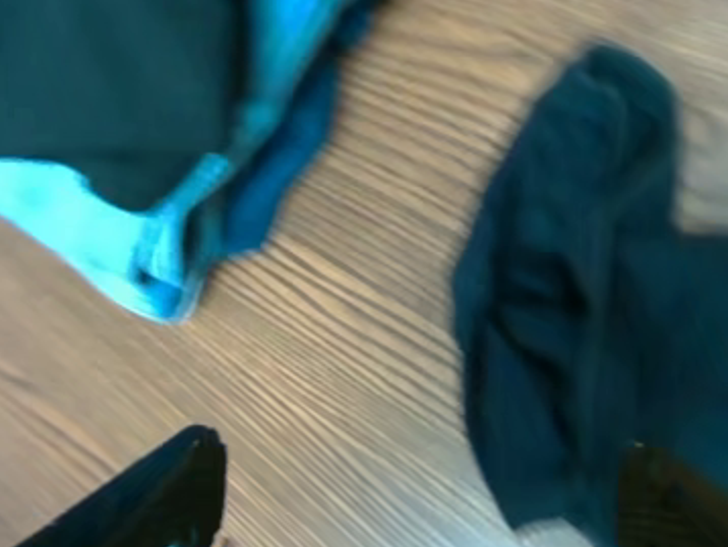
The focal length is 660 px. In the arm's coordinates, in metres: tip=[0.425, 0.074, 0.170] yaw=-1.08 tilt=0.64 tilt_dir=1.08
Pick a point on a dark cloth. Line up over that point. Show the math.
Dark cloth: pixel (9, 23)
Going straight down, the gripper lands at: (594, 346)
Gap right in the picture ~ -0.206 m
Gap up in the picture ~ 0.122 m
Picture right, in the arm's axes = (cos(yaw), sin(yaw)) = (cos(-1.08), sin(-1.08)) = (0.471, -0.882)
Picture up, in the arm's axes = (-sin(yaw), cos(yaw)) = (0.882, 0.471)
Move = gap right * picture right + gap up * picture up = -0.206 * (0.471, -0.882) + 0.122 * (0.882, 0.471) = (0.011, 0.239) m
Goal = tip + move = (0.425, 0.074) + (0.011, 0.239) = (0.436, 0.313) m
Distance to move = sqrt(0.011**2 + 0.239**2) = 0.239 m
Lined up before the move (within 0.02 m)? 0.239 >= 0.02, so no
